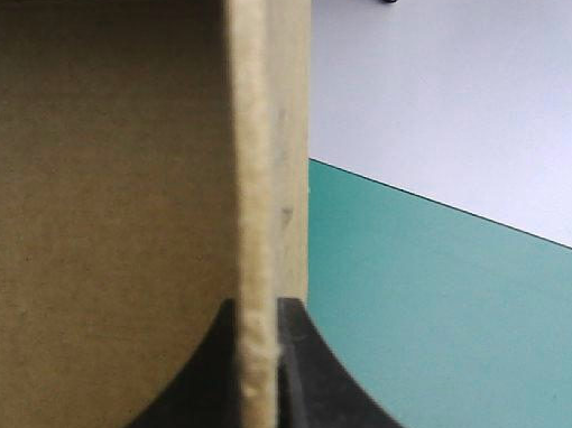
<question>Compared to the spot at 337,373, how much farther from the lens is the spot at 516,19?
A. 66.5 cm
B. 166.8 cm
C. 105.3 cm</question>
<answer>B</answer>
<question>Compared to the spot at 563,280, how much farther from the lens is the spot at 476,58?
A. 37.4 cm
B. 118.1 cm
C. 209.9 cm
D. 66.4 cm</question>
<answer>B</answer>
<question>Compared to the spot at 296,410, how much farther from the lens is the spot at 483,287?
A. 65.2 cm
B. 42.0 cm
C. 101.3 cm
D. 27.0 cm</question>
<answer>B</answer>
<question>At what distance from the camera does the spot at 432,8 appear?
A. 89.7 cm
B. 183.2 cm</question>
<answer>B</answer>
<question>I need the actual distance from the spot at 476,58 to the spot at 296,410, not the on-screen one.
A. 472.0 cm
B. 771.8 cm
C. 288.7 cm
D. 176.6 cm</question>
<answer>D</answer>
